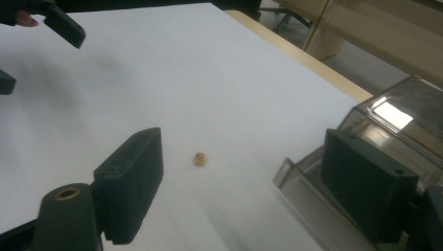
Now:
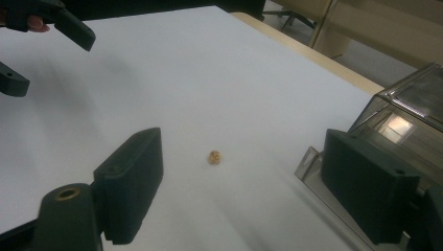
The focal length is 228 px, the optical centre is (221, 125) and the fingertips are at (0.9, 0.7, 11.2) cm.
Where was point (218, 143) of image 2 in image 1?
[203, 144]
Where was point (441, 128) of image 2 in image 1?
[410, 143]
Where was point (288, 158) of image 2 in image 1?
[272, 163]
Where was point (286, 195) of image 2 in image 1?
[268, 199]
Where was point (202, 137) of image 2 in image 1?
[188, 138]
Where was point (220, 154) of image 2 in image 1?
[206, 156]
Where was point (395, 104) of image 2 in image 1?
[371, 117]
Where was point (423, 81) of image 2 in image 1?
[401, 94]
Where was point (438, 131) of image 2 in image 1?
[407, 145]
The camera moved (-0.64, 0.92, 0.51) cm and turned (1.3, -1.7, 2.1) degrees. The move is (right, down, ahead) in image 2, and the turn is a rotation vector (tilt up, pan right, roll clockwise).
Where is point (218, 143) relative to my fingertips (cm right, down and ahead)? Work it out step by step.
Same point in image 1: (203, 144)
Lens distortion: small
Without the rotation = (203, 144) rotated by (-1.3, 1.7, -2.1) degrees = (211, 150)
Shift in x = 211 - 218 = -7 px, too small to triangulate
Depth by eye ~ 25.5 cm
Right of the camera = (x - centre x) * depth / focal length = (218 - 221) * 25.5 / 228 = -0.3 cm
Down from the camera = (y - centre y) * depth / focal length = (143 - 125) * 25.5 / 228 = 2.0 cm
Offset = (right, down, depth) - fingertips = (-0.3, 2.0, 25.5) - (0.9, 0.7, 11.2) = (-1.2, 1.3, 14.3) cm
Would closing now pinch that exact spot? no
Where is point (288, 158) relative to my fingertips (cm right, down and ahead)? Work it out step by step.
Same point in image 1: (272, 163)
Lens distortion: small
Without the rotation = (272, 163) rotated by (-1.3, 1.7, -2.1) degrees = (281, 167)
Shift in y = 167 - 158 = 9 px, too small to triangulate
Depth by eye ~ 25.2 cm
Right of the camera = (x - centre x) * depth / focal length = (288 - 221) * 25.2 / 228 = 7.4 cm
Down from the camera = (y - centre y) * depth / focal length = (158 - 125) * 25.2 / 228 = 3.6 cm
Offset = (right, down, depth) - fingertips = (7.4, 3.6, 25.2) - (0.9, 0.7, 11.2) = (6.5, 2.9, 14.0) cm
Would closing now pinch that exact spot? no
